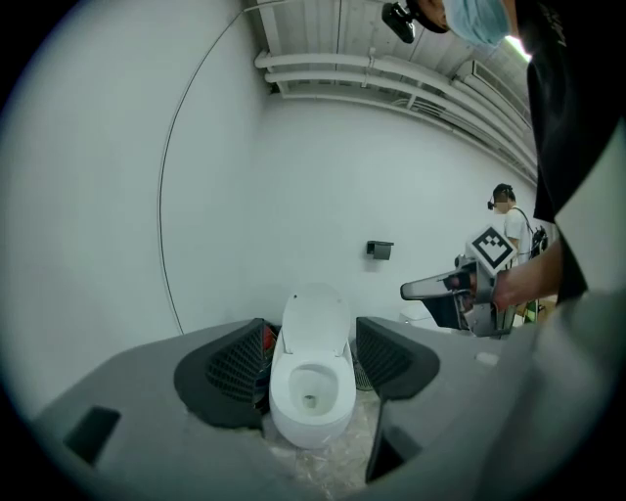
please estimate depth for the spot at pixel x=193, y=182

About 60.0 cm

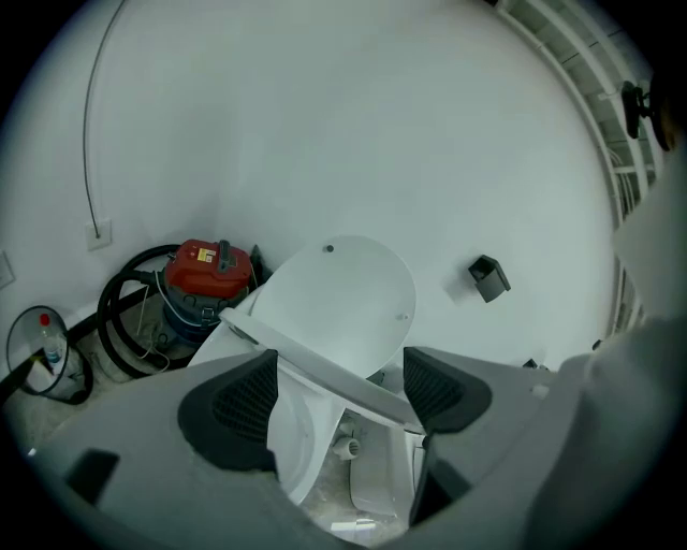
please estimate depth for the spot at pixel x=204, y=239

About 70.8 cm

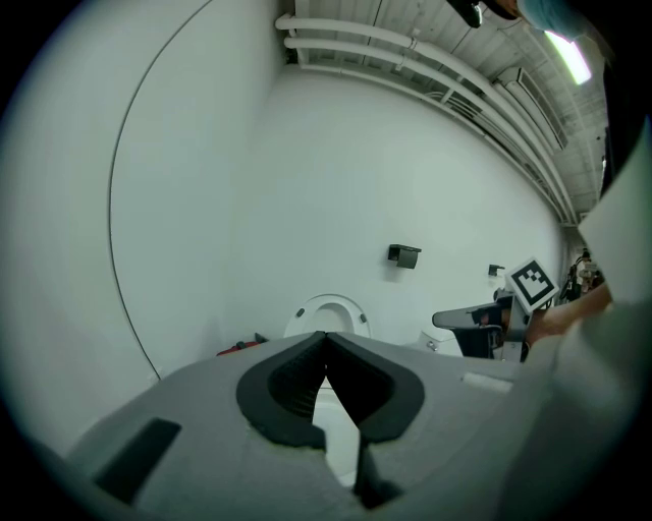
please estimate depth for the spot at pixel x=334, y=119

About 91.1 cm

